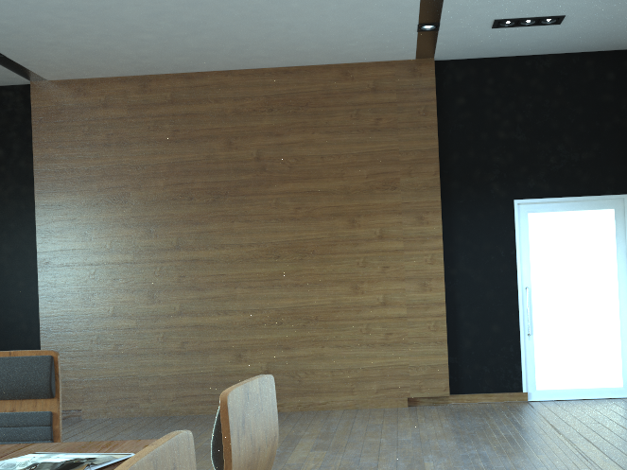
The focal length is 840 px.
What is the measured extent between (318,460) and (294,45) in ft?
13.5

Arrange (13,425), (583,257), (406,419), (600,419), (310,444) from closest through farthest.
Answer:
(13,425), (310,444), (600,419), (406,419), (583,257)

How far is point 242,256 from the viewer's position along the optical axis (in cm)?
910

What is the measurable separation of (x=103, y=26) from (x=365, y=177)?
3.06 meters

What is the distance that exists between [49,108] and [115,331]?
2.55 meters

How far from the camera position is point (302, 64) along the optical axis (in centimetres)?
910

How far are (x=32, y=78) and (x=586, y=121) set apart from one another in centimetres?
601

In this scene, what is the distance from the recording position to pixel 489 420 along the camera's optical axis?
7.75m

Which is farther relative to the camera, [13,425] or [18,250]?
[18,250]

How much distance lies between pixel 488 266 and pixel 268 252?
2377 millimetres

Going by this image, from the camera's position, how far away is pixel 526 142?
8956 mm

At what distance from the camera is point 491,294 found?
8.90 meters

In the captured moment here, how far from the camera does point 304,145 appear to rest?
358 inches

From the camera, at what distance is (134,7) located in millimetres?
7108

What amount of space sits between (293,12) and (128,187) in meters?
3.00

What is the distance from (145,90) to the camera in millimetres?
9302

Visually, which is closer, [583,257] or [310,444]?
[310,444]

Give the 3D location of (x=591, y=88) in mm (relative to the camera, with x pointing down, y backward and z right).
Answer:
(-1569, -8917, 2978)

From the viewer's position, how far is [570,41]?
8.51 metres

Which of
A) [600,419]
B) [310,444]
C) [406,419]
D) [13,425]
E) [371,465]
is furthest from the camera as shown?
[406,419]

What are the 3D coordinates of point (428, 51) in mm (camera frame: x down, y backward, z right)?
(-1905, -8754, 1203)

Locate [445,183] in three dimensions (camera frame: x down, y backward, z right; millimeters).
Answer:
(-550, -9019, 1431)

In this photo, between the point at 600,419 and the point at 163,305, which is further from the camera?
the point at 163,305
